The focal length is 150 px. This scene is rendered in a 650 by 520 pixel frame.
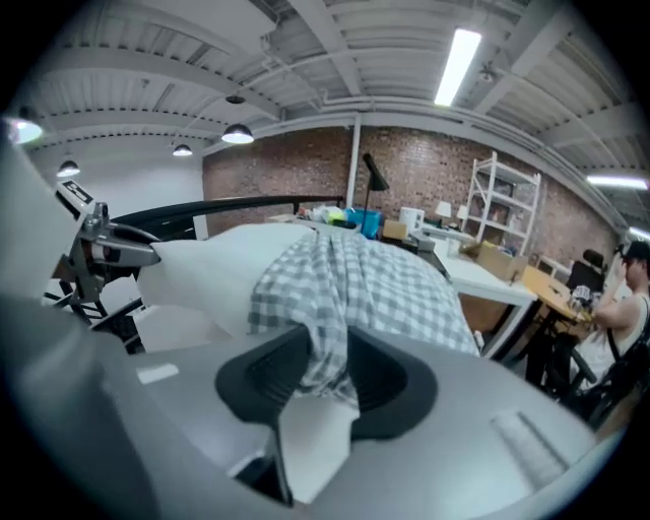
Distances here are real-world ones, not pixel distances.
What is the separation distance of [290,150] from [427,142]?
2.737 meters

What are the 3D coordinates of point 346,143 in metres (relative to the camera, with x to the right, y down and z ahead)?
(0.381, -2.095, 2.542)

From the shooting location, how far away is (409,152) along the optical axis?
2.180 meters

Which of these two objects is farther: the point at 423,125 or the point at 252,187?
the point at 252,187

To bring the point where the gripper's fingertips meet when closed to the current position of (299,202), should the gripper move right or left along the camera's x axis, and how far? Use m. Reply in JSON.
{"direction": "left", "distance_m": 0.289}

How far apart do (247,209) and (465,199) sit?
202.94 inches

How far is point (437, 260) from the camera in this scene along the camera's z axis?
0.747 meters

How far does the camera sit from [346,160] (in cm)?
266.1

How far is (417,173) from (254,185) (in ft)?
12.603

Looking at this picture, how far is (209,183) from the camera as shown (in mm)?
4503

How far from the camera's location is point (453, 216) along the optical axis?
221.2 centimetres

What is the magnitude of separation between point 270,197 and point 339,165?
2128mm

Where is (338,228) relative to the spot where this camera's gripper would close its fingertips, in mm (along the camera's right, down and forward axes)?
(70, -190, 698)

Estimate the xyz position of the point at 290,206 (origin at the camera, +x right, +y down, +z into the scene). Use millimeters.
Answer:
(-843, -1109, 3476)

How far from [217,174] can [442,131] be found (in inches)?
241.54

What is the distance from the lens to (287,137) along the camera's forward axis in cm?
292.4

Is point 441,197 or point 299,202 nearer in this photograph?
point 299,202

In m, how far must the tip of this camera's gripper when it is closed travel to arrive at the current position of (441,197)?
3.073

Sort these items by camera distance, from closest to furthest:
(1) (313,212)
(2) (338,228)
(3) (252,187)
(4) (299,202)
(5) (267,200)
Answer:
1. (2) (338,228)
2. (1) (313,212)
3. (5) (267,200)
4. (4) (299,202)
5. (3) (252,187)

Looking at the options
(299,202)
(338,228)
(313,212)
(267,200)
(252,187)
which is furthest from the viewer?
(252,187)

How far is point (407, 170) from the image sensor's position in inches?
90.44

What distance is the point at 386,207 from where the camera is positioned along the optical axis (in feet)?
8.708

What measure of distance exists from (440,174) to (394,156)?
0.849 meters

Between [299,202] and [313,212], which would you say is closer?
[313,212]

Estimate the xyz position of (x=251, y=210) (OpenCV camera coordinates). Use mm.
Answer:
(-2147, -1224, 4026)

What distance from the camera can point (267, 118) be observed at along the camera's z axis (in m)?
2.932
